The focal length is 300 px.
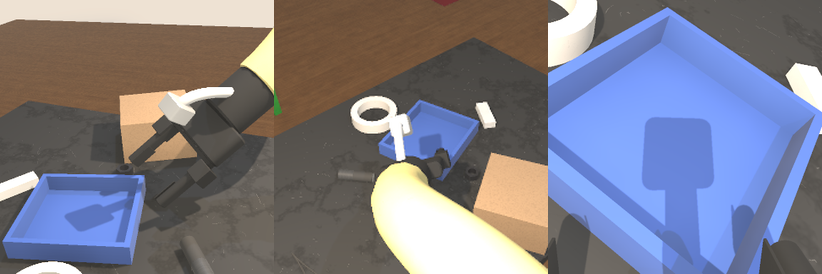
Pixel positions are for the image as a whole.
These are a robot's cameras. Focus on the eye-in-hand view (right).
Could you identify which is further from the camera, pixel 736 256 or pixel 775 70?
pixel 775 70

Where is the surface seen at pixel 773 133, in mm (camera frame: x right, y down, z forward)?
(71, -3, 243)

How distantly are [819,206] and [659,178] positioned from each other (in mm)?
120

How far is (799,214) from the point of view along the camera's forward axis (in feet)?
0.68

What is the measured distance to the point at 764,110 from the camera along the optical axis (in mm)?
250

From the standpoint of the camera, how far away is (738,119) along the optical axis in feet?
0.78

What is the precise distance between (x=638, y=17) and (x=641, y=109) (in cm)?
11.6

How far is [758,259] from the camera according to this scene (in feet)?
0.47

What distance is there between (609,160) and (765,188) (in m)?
0.11

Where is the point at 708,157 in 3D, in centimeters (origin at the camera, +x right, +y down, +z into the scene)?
(1.6, 1.4, 20.5)

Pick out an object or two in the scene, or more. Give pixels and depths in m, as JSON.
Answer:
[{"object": "tray", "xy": [663, 147], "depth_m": 0.197}, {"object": "block", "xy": [818, 96], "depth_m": 0.273}]

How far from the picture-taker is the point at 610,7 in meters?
0.27

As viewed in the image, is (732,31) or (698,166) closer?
(698,166)

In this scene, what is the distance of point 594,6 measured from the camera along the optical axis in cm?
22.5

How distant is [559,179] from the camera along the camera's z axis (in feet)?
0.44

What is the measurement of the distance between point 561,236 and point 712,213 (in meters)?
0.09

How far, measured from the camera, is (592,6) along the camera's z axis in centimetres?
22.4

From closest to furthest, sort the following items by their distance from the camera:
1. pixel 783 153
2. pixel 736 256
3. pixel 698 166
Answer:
pixel 736 256
pixel 698 166
pixel 783 153
